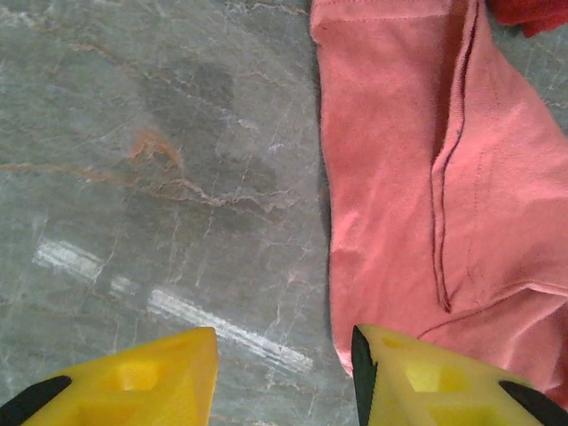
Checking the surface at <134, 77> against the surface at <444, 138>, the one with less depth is the surface at <134, 77>.
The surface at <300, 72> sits 0.131 meters from the camera.
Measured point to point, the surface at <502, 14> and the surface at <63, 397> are 0.169 meters apart.
